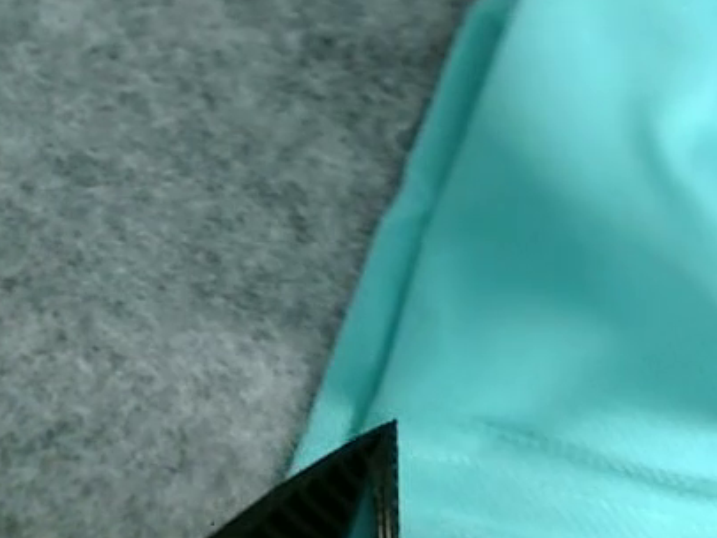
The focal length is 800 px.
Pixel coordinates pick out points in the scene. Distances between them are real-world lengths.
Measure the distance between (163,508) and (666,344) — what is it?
92 mm

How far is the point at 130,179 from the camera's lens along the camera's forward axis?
136 millimetres

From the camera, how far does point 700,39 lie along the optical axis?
0.129 metres

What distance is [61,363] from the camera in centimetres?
13.9

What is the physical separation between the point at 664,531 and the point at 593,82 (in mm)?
80

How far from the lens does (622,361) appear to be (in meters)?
0.136

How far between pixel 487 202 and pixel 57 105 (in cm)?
7.1

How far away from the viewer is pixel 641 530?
0.139 meters

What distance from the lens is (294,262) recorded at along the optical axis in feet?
0.447

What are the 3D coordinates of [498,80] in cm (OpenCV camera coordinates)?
(2.3, -3.1, 13.2)

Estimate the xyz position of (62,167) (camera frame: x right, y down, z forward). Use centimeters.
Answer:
(-4.7, -1.6, 13.6)

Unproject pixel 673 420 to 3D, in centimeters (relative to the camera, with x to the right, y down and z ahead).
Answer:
(5.5, 2.7, 13.6)

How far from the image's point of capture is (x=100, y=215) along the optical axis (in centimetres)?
13.6

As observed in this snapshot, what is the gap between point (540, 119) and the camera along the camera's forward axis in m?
0.133

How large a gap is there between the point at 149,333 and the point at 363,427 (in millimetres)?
39

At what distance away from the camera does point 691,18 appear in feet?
0.424

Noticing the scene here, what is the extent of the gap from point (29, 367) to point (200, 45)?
6.0cm

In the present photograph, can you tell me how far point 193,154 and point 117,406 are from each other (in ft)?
0.145
